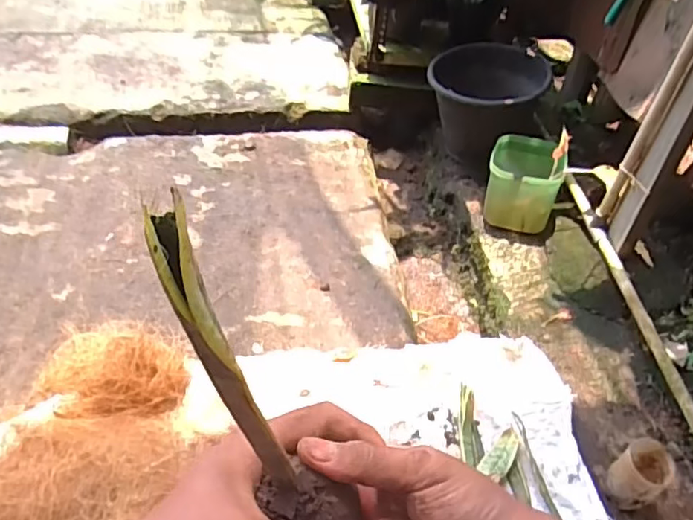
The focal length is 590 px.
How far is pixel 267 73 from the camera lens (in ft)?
5.644

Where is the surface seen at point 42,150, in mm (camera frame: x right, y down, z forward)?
(-740, -266, 1474)

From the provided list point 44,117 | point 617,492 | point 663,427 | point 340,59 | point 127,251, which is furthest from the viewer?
point 340,59

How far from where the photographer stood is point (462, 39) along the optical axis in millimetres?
1602

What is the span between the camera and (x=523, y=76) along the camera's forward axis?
1414 mm

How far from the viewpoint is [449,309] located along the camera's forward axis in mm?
1340

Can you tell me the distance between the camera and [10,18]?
1910mm

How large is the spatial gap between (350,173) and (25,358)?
775mm

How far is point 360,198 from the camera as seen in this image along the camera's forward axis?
1358 mm

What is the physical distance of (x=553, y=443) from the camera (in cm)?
90.9

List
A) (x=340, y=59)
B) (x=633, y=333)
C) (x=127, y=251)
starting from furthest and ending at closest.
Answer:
(x=340, y=59) → (x=127, y=251) → (x=633, y=333)

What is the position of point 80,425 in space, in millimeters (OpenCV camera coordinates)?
(-378, 236, 857)

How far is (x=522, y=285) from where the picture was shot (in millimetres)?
1191

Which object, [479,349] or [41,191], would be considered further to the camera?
[41,191]

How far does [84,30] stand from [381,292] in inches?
54.18

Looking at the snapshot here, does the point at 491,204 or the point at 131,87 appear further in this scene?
the point at 131,87

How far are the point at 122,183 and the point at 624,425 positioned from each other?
1147 mm

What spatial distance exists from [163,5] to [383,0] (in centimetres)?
99.0

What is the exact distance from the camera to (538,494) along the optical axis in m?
0.850

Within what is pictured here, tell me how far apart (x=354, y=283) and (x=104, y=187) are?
62.6cm

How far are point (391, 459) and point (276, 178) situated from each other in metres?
1.140

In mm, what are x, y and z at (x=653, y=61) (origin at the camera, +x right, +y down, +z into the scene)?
(600, -388, 1128)

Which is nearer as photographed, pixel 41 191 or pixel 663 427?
pixel 663 427
